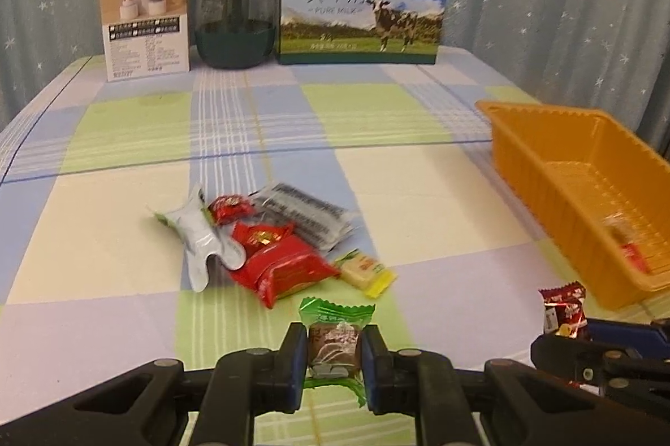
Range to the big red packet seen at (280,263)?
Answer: Approximately 26.9 centimetres.
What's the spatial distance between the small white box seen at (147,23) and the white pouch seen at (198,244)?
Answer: Approximately 43.8 centimetres.
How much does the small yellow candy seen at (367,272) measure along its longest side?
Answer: Approximately 4.1 centimetres.
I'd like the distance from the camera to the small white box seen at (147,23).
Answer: Approximately 53.0 centimetres.
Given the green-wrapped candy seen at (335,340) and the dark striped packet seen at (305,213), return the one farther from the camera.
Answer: The dark striped packet.
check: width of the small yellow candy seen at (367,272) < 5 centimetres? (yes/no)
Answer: Yes.
